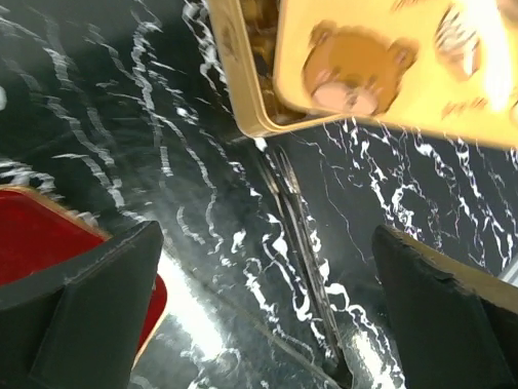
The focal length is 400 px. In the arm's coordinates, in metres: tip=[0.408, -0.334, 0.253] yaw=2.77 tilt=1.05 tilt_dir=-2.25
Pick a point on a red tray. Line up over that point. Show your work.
Red tray: pixel (9, 233)
Where the gripper would land: (143, 228)
Offset right in the picture ~ -0.100 m
Offset up in the picture ~ -0.005 m
Picture right, in the arm's axes = (cos(yaw), sin(yaw)) = (cos(2.77), sin(2.77)) = (-0.932, 0.363)
Picture up, in the arm's axes = (-sin(yaw), cos(yaw)) = (-0.363, -0.932)
Move = offset right * picture right + offset up * picture up = -0.100 * (-0.932, 0.363) + (-0.005) * (-0.363, -0.932) = (0.095, -0.032) m
Target = tip + move = (0.408, -0.334) + (0.095, -0.032) = (0.503, -0.366) m
Distance to move = sqrt(0.095**2 + (-0.032)**2) = 0.100 m
Lined up before moving (within 0.02 m)? 0.100 >= 0.02, so no
